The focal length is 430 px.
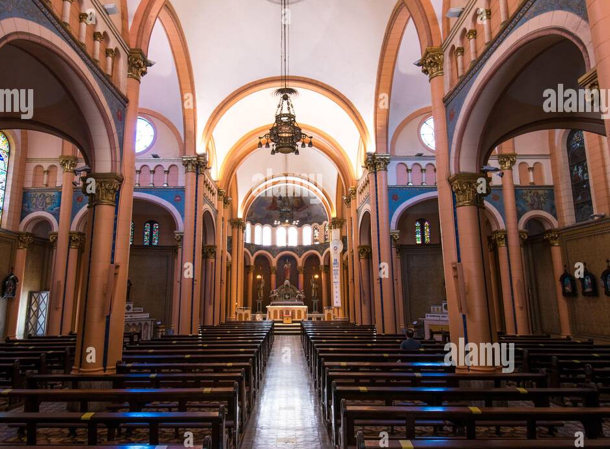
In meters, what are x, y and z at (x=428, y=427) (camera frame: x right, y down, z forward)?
(1.99, 3.29, 7.16)

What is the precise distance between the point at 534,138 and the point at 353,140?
335 inches

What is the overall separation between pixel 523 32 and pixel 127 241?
8.51 metres

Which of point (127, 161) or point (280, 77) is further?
point (280, 77)

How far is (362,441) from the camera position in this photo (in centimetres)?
358

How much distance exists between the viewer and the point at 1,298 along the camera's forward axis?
56.9ft

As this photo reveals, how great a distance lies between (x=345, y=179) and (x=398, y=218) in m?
6.20

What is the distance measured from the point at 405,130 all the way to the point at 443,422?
17.1 m

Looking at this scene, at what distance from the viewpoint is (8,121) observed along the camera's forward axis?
9.16 metres

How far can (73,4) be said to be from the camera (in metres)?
7.86

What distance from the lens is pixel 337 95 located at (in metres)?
19.7

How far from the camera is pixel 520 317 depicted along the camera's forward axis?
16665mm

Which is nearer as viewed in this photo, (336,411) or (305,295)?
(336,411)

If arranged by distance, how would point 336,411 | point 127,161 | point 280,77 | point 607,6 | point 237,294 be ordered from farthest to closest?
point 237,294 → point 280,77 → point 127,161 → point 336,411 → point 607,6

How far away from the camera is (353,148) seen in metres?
23.8

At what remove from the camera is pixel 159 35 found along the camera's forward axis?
50.6 ft

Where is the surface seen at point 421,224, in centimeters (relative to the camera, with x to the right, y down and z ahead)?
(650, 0, 2452)

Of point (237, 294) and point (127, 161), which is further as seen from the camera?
point (237, 294)

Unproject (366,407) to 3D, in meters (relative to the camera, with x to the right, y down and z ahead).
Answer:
(0.65, 1.96, 4.70)

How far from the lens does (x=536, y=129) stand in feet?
34.7

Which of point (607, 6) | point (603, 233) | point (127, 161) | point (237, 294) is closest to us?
point (607, 6)

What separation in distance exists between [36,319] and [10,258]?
11.0ft

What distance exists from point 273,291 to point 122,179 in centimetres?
3131
